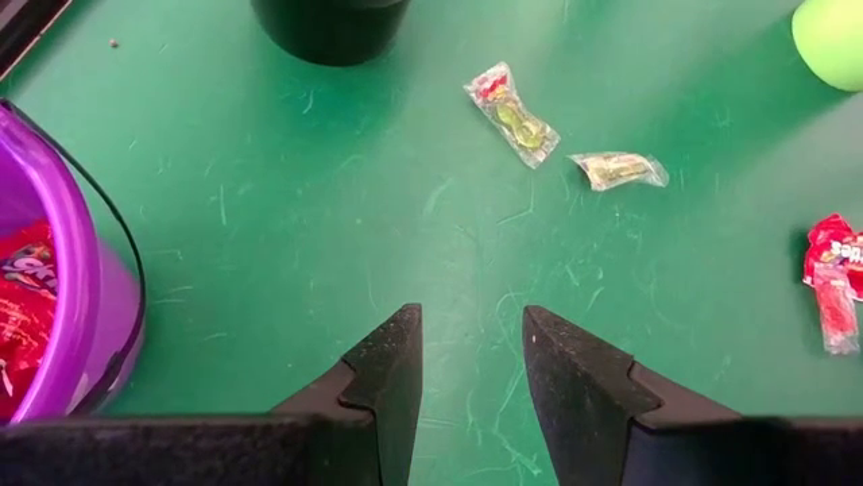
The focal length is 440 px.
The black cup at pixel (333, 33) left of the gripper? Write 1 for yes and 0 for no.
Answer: 1
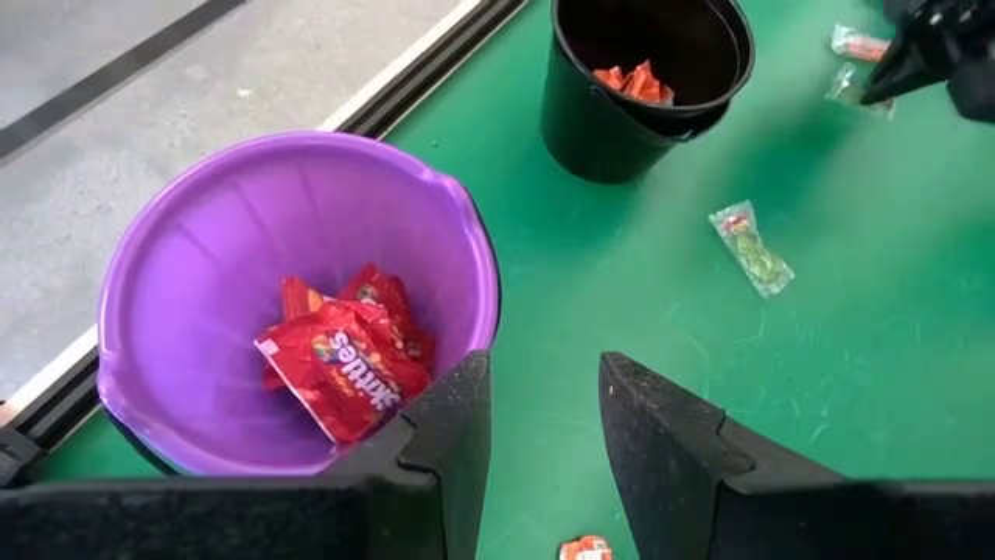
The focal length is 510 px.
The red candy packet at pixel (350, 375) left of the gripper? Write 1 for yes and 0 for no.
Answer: 1
